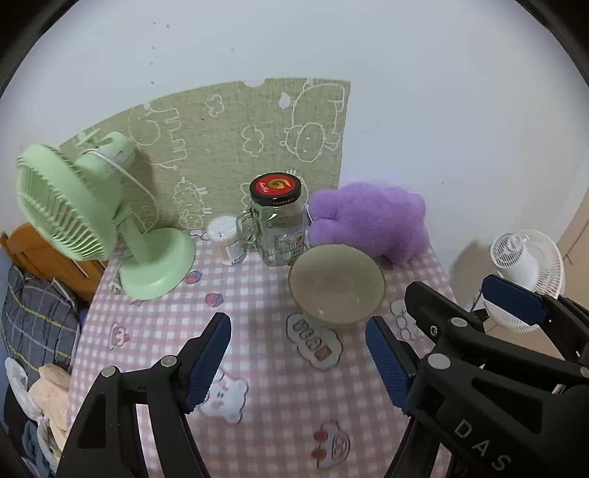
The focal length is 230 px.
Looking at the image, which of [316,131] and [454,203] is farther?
[454,203]

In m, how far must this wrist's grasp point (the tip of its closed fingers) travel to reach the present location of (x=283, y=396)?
0.18

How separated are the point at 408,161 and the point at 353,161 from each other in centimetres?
10.6

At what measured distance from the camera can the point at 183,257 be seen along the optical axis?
0.37 meters

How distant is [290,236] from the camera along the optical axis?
1.079ft

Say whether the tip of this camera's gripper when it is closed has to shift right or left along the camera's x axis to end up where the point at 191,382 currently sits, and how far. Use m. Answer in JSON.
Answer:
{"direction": "left", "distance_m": 0.038}

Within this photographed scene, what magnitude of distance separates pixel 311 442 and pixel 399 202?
374 mm

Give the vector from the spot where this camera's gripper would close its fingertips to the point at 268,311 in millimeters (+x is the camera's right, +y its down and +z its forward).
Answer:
(-41, 46, 195)

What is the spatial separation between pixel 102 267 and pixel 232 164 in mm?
469

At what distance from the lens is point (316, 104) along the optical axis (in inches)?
10.93

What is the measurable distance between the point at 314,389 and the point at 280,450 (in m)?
0.09

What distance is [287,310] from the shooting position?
0.33 metres

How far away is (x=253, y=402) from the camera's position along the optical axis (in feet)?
0.78

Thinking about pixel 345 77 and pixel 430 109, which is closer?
pixel 345 77

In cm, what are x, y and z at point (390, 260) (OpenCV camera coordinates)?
(17.1, 0.7, 38.8)

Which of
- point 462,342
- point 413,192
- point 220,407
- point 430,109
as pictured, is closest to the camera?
point 462,342

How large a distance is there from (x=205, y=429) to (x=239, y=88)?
1.522 ft

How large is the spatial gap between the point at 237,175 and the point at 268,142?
0.08 metres

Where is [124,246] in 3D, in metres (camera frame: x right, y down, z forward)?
(-0.397, -0.024, 0.410)

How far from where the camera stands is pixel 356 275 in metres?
0.31

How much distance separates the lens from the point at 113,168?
22.2 cm

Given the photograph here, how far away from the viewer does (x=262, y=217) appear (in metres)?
0.30

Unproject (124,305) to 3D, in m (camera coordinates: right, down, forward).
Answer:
(-0.312, 0.089, 0.317)

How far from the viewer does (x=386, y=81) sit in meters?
0.24

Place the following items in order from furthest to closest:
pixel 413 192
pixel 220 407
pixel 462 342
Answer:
pixel 413 192 > pixel 220 407 > pixel 462 342

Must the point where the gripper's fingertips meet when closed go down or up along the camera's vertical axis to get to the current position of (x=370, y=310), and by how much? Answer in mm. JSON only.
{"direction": "down", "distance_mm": 30}

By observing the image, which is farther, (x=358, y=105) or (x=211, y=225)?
(x=211, y=225)
